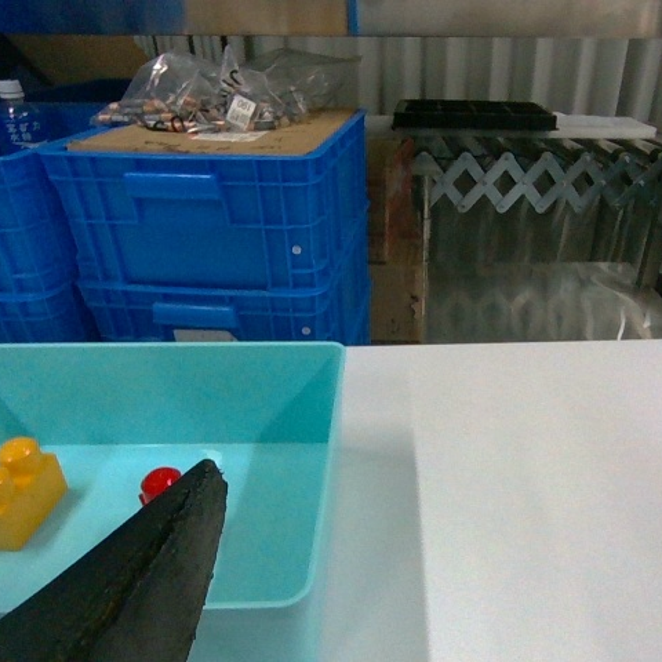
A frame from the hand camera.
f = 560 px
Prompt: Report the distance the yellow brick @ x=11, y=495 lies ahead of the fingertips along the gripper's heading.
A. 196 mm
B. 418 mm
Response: A. 196 mm

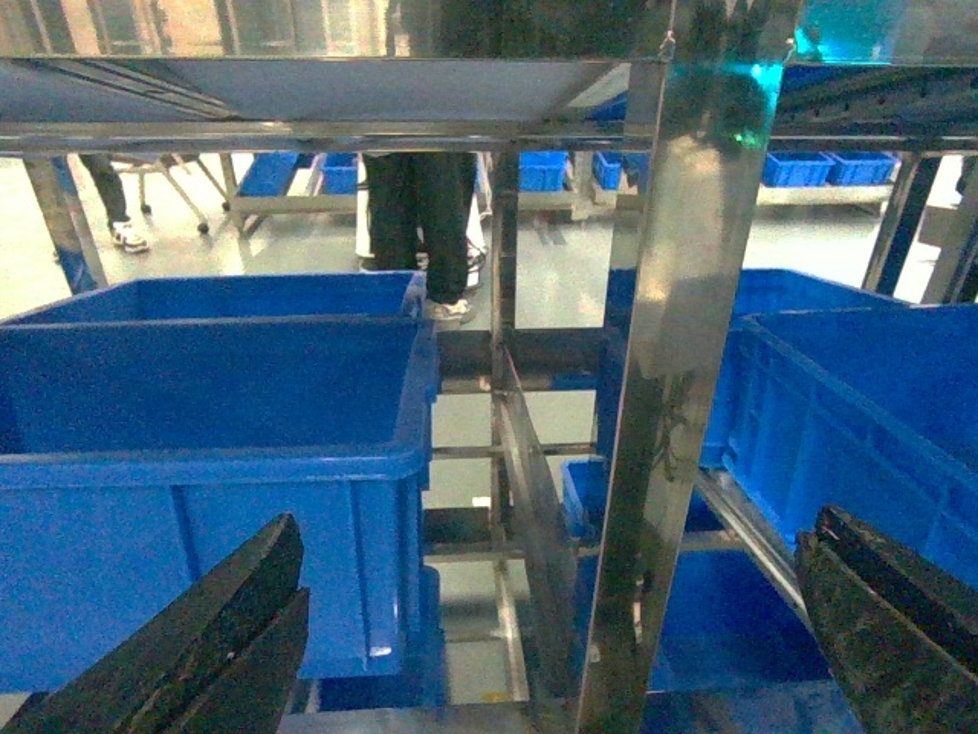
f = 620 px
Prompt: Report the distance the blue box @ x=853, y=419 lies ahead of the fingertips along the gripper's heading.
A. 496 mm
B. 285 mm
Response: B. 285 mm

